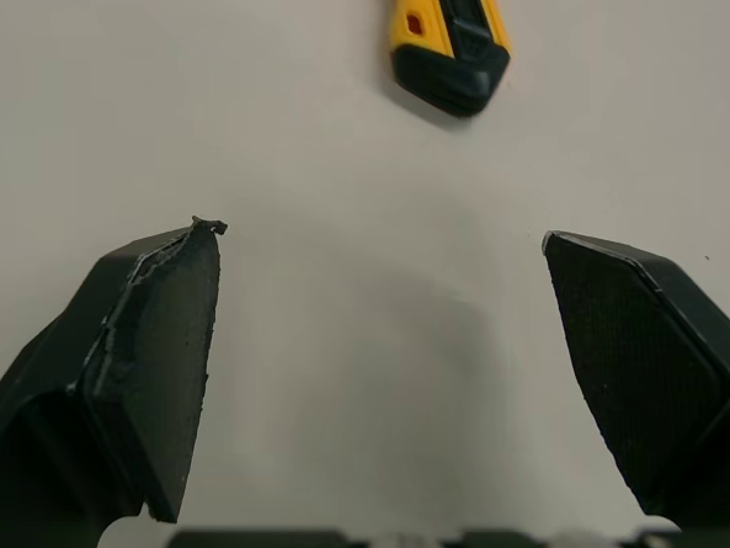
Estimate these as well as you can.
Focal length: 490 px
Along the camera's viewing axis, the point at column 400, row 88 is 144 mm out.
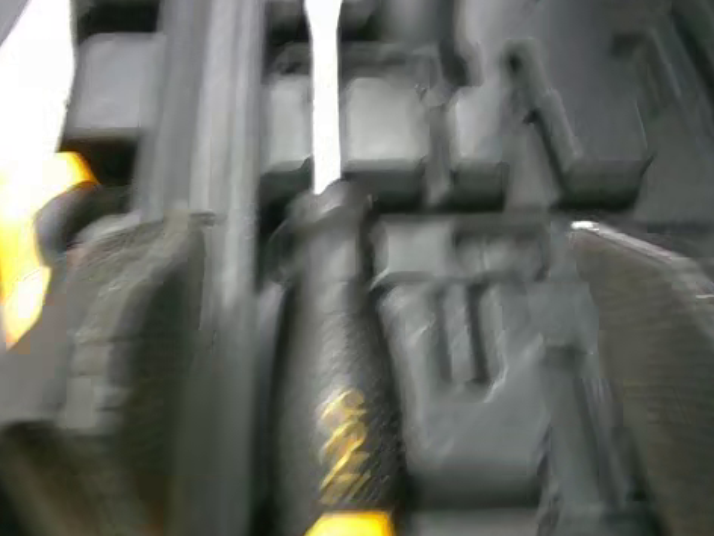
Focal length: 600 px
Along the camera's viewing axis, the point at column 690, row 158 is 140 mm out.
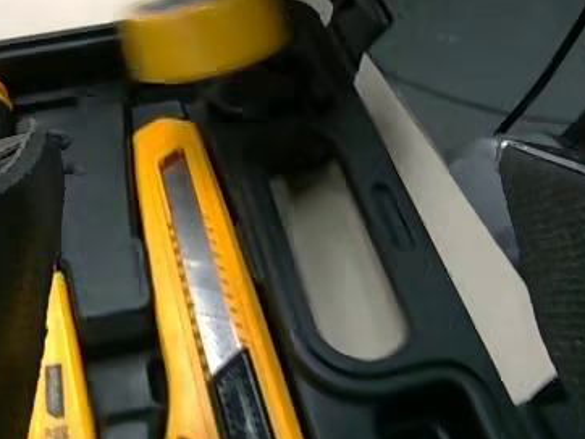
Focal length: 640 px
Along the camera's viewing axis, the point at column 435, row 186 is 230 mm out.
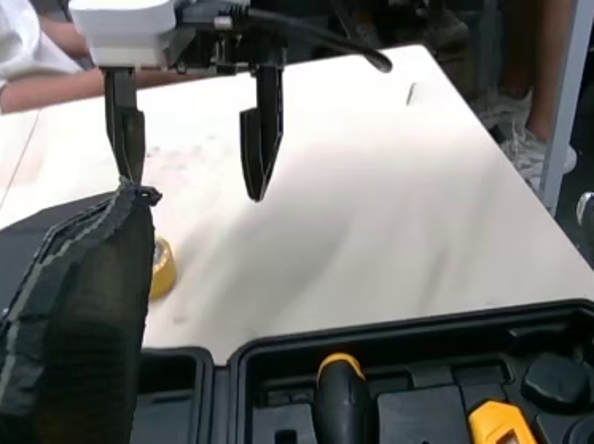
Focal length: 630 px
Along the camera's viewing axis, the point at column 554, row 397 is 273 mm out.
